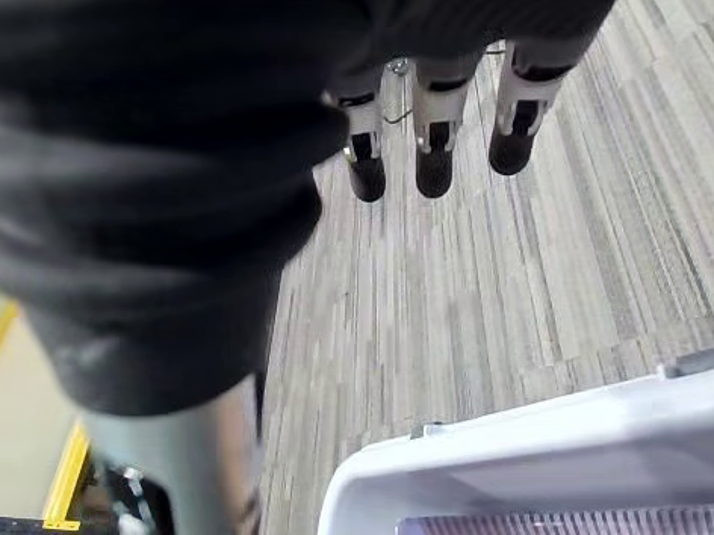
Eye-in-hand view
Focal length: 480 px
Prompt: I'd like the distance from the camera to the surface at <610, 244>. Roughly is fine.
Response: 796 millimeters.

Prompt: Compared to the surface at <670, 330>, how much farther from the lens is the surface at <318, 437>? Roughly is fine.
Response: 484 millimeters.

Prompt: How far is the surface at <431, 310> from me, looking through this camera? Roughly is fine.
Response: 1043 millimeters.

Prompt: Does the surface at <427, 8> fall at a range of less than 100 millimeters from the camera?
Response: Yes.

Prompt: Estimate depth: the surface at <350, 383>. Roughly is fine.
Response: 1154 millimeters.

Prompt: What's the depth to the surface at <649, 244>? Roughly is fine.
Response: 749 millimeters.

